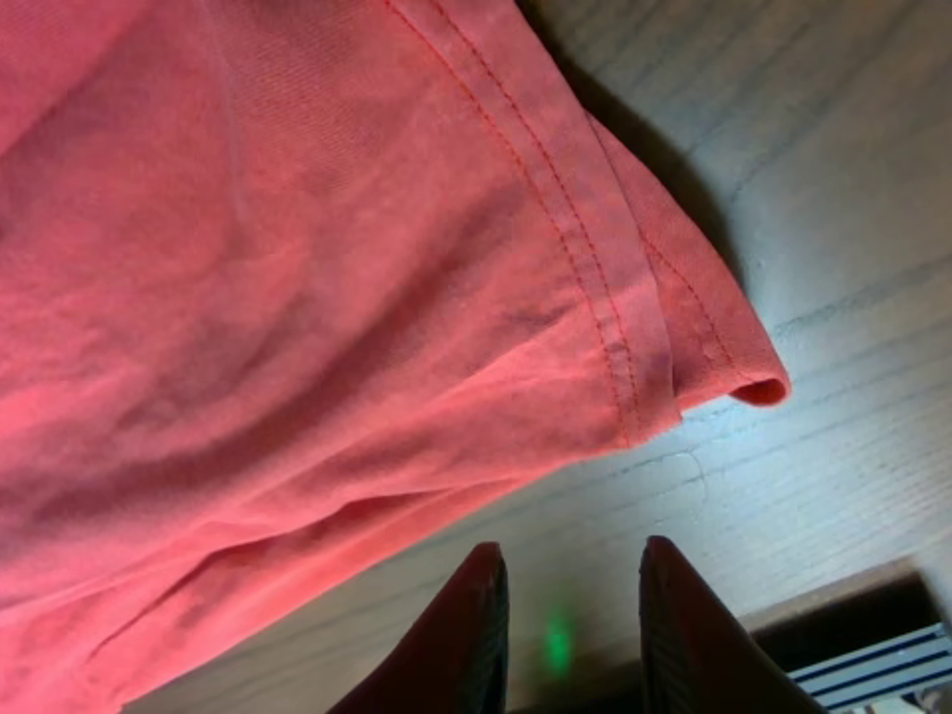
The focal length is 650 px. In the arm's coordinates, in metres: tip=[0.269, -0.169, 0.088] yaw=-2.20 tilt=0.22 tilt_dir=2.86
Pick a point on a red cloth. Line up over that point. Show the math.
Red cloth: at (334, 290)
Where the gripper would land: (546, 289)
Gap right in the image ≈ -0.055 m
Gap up in the image ≈ -0.001 m
Image right, in the arm's axes = (cos(yaw), sin(yaw)) = (cos(-2.20), sin(-2.20)) = (-0.589, -0.808)
Image up, in the arm's axes = (-sin(yaw), cos(yaw)) = (0.808, -0.589)
Move = gap right * image right + gap up * image up = -0.055 * (-0.589, -0.808) + (-0.001) * (0.808, -0.589) = (0.032, 0.045) m
Target = tip + move = (0.269, -0.169) + (0.032, 0.045) = (0.301, -0.124) m
Length of the move = sqrt(0.032^2 + 0.045^2) = 0.055 m
Lined up before the move (within 0.02 m)? 0.055 >= 0.02, so no
